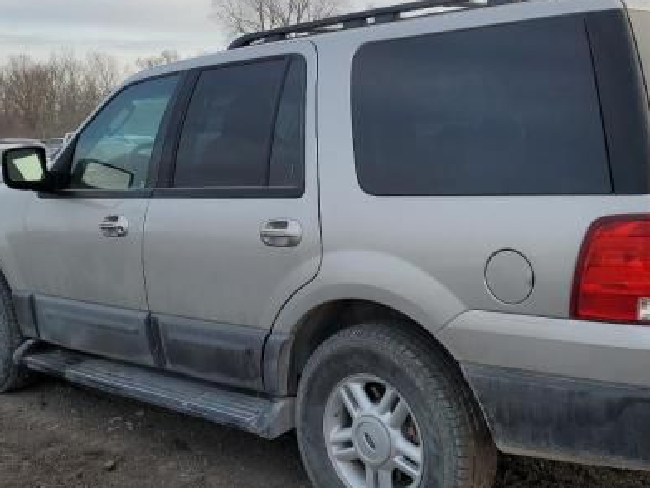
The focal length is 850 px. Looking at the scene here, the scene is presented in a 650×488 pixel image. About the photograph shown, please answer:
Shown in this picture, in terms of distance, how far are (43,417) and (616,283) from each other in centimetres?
356

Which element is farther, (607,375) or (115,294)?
(115,294)

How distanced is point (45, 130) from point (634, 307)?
8438 cm

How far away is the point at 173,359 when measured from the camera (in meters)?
4.06

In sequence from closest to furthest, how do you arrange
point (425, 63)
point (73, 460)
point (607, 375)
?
point (607, 375) → point (425, 63) → point (73, 460)

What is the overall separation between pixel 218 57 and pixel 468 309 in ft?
6.15

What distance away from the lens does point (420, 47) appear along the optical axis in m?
3.13

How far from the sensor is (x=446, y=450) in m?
2.96

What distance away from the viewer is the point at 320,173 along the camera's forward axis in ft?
11.0

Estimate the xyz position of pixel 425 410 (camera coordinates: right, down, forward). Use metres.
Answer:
(0.35, 0.59, 3.00)

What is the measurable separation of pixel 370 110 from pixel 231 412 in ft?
4.66

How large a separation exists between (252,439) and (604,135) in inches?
103

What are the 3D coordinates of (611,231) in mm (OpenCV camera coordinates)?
(869, -37, 2537)

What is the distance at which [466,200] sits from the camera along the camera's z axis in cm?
287

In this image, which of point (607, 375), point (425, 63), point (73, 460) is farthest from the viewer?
point (73, 460)

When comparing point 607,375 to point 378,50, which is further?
point 378,50

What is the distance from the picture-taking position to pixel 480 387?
2.86m

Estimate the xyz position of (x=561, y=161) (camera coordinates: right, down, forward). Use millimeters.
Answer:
(754, -262, 2670)

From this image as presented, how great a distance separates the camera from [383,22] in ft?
11.2

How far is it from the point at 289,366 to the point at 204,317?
52 centimetres

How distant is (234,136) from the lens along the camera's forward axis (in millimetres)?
3808

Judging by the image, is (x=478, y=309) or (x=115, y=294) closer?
(x=478, y=309)

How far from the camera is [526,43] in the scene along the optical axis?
2820 mm
